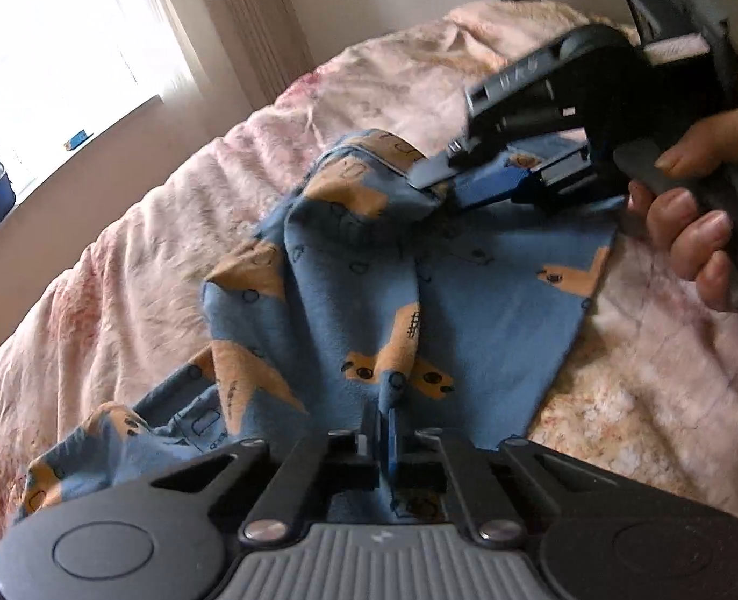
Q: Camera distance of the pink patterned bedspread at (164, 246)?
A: 30.2 cm
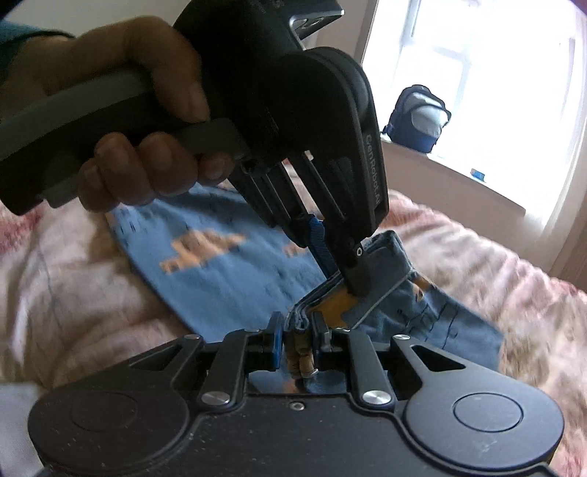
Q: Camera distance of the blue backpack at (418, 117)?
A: 137.9 cm
